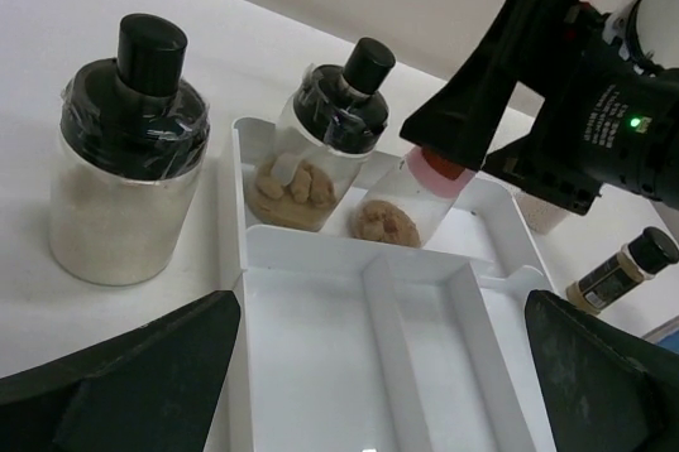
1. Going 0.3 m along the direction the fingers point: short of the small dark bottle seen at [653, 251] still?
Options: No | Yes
No
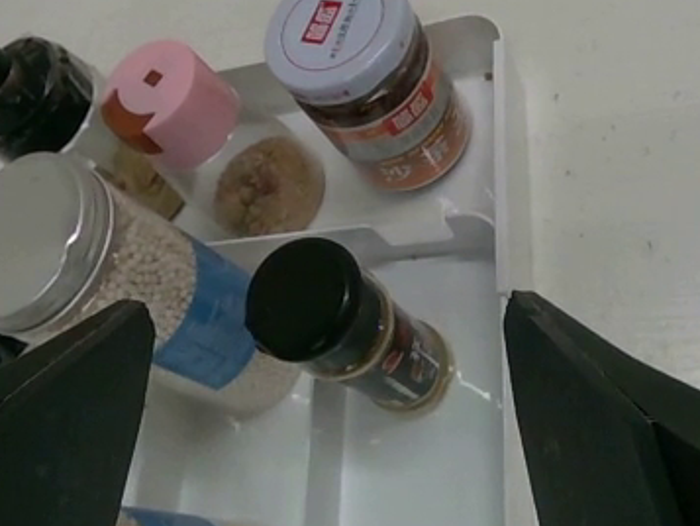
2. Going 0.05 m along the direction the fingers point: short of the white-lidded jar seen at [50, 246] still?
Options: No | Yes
Yes
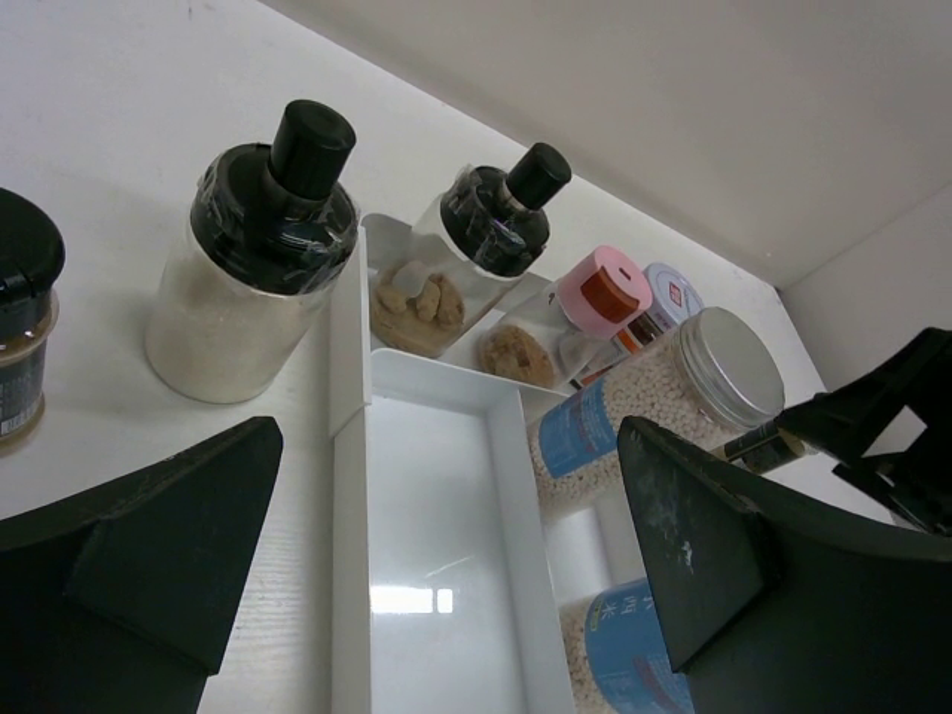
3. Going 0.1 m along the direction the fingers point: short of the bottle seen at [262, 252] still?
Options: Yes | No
No
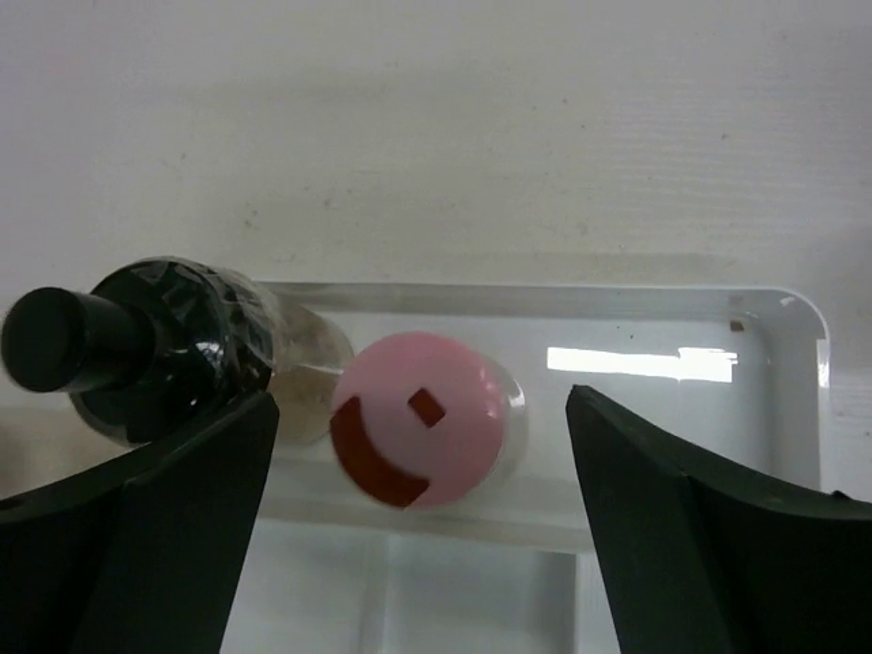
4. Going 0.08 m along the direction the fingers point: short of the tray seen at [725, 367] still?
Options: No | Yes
No
